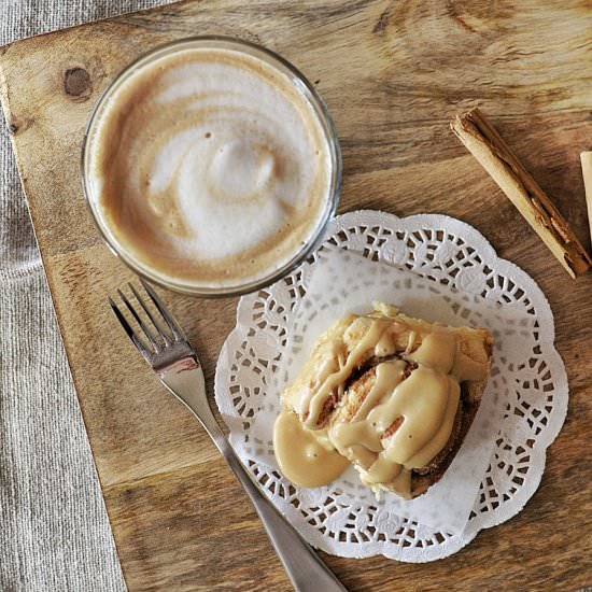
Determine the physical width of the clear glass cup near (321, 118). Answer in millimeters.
It measures about 93 millimeters.
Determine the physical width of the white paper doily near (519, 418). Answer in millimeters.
It measures about 133 millimeters.
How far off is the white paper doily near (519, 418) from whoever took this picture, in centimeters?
About 51.7 centimeters.
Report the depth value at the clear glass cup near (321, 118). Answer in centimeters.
Roughly 47.8 centimeters.
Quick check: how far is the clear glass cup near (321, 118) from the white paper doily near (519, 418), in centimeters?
roughly 14.2 centimeters
